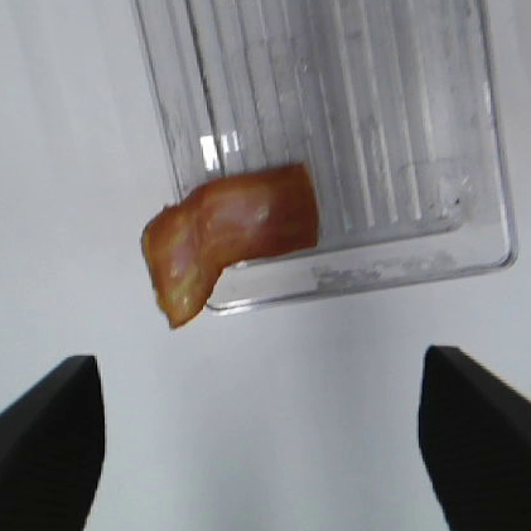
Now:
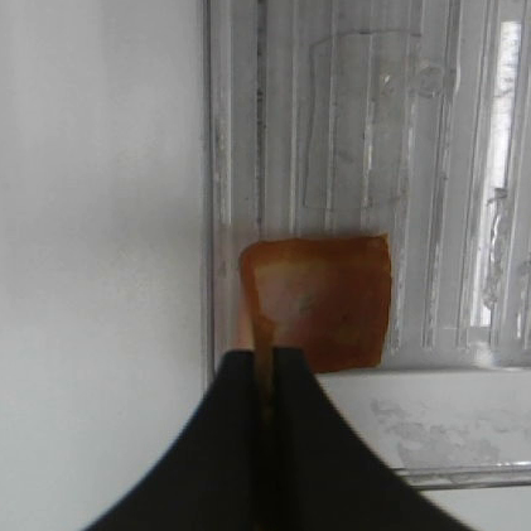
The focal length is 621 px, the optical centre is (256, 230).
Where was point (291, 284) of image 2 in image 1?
[249, 204]
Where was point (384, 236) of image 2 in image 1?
[301, 163]
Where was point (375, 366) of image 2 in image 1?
[314, 247]
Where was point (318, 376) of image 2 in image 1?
[282, 263]
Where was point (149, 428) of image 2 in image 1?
hidden
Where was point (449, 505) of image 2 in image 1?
[391, 340]
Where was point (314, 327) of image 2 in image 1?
[269, 229]
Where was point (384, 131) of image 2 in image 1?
[287, 100]
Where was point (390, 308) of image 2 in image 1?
[316, 210]
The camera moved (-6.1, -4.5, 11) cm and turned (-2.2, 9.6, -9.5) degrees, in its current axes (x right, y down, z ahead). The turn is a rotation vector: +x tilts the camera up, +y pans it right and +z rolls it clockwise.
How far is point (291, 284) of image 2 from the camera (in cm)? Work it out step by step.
In image 1: (249, 204)
Lens distortion: small
Without the rotation = (249, 204) rotated by (2.2, -9.6, 9.5) degrees = (151, 170)
Parallax in x = 151 - 291 = -140 px
Pixels from centre = 151 - 256 = -105 px
Depth = (focal length · move right - pixels from centre · move ahead) / parallax = (621 · (-6.1) - (-105) · 11) / (-140) = (-3788.1 - (-1155)) / (-140) = -2633.1 / (-140) = 18.8 cm
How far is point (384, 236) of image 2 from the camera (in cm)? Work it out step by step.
In image 1: (301, 163)
Lens distortion: small
Without the rotation = (301, 163) rotated by (2.2, -9.6, 9.5) degrees = (210, 139)
Parallax in x = 210 - 384 = -174 px
Pixels from centre = 210 - 256 = -46 px
Depth = (focal length · move right - pixels from centre · move ahead) / parallax = (621 · (-6.1) - (-46) · 11) / (-174) = (-3788.1 - (-506)) / (-174) = -3282.1 / (-174) = 18.9 cm
